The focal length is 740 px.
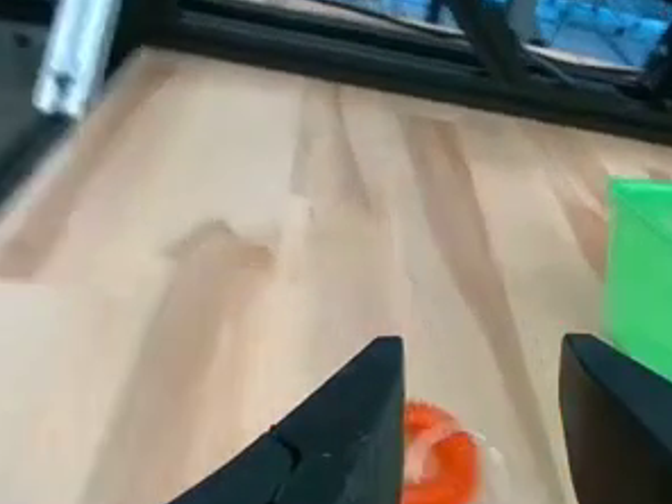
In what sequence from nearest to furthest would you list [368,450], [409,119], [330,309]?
[368,450]
[330,309]
[409,119]

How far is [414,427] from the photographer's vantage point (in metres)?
0.208

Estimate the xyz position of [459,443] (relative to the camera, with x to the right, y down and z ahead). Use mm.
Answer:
(35, 53, 204)

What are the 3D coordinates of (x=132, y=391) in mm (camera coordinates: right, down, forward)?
(-55, 39, 213)

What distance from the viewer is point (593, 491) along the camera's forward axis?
8.9cm

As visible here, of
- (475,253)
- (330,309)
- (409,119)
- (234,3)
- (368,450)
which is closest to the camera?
(368,450)

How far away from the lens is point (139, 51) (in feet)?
1.452

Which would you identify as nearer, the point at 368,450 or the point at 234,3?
the point at 368,450

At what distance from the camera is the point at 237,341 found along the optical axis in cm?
23.7

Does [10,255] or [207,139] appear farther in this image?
[207,139]

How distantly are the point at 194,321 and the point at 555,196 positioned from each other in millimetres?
209

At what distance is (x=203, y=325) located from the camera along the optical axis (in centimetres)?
24.3

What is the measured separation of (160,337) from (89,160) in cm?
12.2

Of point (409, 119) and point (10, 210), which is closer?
point (10, 210)

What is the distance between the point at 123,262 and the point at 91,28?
0.523ft

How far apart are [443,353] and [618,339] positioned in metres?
0.070

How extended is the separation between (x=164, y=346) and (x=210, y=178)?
0.114 m

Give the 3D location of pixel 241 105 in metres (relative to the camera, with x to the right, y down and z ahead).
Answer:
(-0.048, -0.078, 0.402)

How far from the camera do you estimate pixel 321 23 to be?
0.486 m

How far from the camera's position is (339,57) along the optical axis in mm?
452

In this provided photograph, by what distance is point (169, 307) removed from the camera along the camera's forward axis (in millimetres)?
247

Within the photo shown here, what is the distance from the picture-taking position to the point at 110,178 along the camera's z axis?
315 mm

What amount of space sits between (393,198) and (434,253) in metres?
0.047
